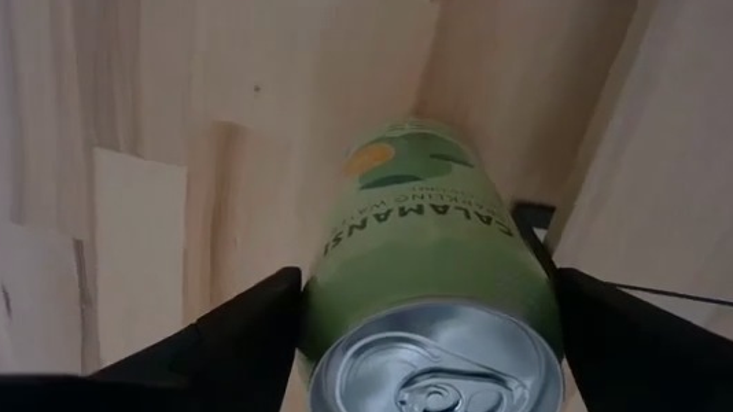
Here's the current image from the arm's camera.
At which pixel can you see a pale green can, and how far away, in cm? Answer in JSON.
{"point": [427, 293], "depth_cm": 8}
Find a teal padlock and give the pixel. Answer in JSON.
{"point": null}
